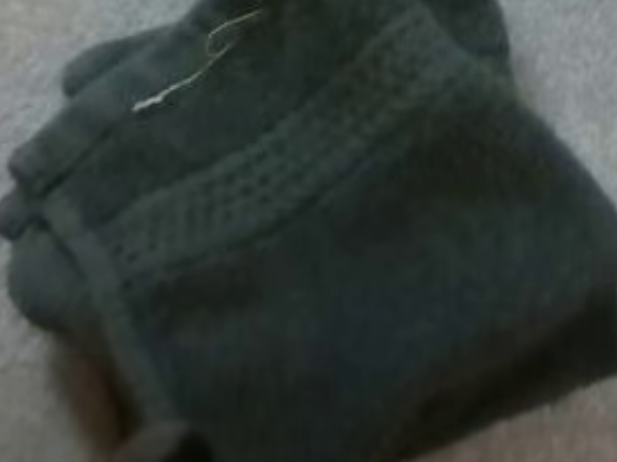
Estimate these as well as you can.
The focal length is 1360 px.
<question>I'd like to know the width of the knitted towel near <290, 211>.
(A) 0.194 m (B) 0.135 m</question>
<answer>B</answer>
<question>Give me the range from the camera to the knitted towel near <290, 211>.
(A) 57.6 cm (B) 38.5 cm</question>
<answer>B</answer>
